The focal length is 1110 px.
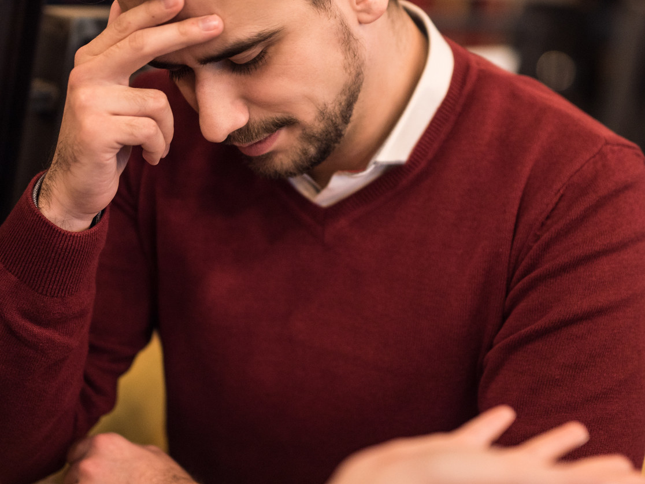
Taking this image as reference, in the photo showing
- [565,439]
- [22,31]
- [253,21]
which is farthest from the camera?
[22,31]

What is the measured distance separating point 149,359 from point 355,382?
0.37 meters

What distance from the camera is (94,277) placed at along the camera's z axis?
50.3 inches

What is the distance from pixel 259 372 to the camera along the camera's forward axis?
1396 millimetres

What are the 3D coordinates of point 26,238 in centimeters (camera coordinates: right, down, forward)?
(-33, 0, 121)

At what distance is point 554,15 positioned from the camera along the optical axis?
13.1ft

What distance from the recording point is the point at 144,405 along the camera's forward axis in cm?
159

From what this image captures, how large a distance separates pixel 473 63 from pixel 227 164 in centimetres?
35

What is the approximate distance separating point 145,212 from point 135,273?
8 centimetres

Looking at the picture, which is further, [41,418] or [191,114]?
[191,114]

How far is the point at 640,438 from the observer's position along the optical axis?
1.21 meters

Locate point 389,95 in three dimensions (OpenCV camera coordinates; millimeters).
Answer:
(88, -193, 1465)

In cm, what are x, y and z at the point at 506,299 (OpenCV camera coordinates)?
(22, 7, 132)

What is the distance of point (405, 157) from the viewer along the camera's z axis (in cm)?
138

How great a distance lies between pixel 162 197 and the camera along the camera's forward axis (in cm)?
146

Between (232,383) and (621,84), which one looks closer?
(232,383)

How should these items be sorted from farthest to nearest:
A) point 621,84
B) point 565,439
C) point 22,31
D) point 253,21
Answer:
point 621,84 > point 22,31 > point 253,21 > point 565,439

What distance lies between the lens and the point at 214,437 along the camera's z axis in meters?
1.45

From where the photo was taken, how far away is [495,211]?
1.34 m

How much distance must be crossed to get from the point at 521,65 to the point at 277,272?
237 cm

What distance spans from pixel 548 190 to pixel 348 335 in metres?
0.30

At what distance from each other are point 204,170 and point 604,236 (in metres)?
0.53
